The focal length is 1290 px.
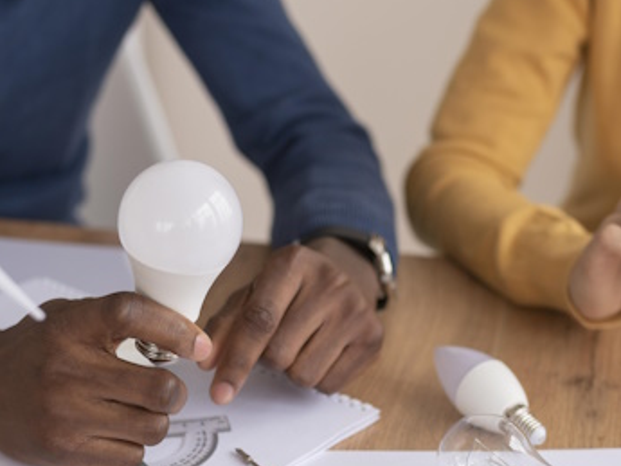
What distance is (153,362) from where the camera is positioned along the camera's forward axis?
93 centimetres

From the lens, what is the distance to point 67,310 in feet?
2.99

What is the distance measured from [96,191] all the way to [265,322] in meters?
0.96

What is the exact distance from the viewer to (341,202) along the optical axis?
50.5 inches

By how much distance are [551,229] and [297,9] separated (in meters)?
1.88

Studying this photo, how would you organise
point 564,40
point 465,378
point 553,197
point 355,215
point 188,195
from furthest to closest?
point 553,197 → point 564,40 → point 355,215 → point 465,378 → point 188,195

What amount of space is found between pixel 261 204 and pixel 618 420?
231cm

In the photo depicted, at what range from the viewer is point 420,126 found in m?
3.02

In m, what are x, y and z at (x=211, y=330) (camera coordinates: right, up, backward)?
(-0.08, -0.08, -1.00)

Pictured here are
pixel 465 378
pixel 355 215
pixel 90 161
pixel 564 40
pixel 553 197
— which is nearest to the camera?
pixel 465 378

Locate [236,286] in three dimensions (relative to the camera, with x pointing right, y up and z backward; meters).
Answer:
(-0.06, -0.05, -1.09)

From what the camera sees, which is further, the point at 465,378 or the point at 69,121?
the point at 69,121

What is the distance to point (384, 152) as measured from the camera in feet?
10.1

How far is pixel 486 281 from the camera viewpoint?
1268 mm

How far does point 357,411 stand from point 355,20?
2.08m

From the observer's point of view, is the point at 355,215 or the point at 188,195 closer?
the point at 188,195

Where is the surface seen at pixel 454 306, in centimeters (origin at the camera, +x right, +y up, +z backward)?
(14, -7, -123)

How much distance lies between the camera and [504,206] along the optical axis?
1326mm

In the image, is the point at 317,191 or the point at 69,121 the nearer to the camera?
the point at 317,191

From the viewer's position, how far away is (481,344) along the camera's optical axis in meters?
1.14

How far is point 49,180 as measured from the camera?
1.72 metres

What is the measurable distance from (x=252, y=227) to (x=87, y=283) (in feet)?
6.38

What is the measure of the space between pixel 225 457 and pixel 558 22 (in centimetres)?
79
